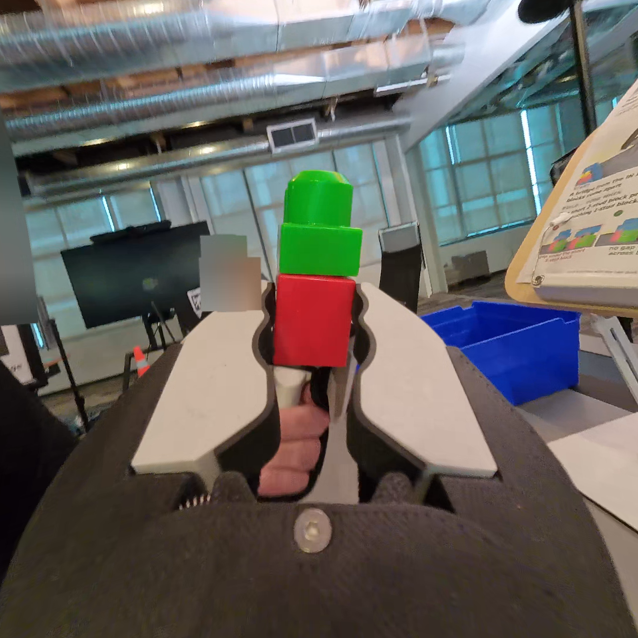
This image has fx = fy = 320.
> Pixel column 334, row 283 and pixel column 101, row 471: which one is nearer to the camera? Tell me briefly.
Pixel column 101, row 471, I think.
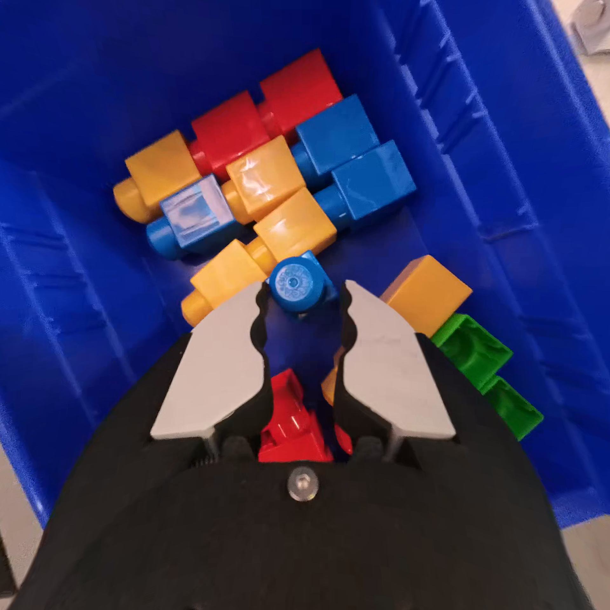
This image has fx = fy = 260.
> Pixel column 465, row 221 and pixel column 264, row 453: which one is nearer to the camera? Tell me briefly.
Pixel column 465, row 221, I think.
